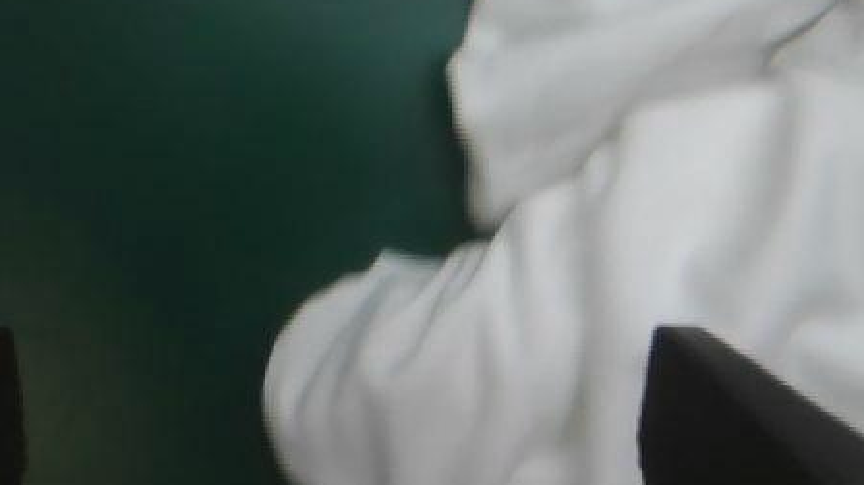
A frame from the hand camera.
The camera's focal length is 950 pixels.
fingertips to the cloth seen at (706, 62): 17.0 cm
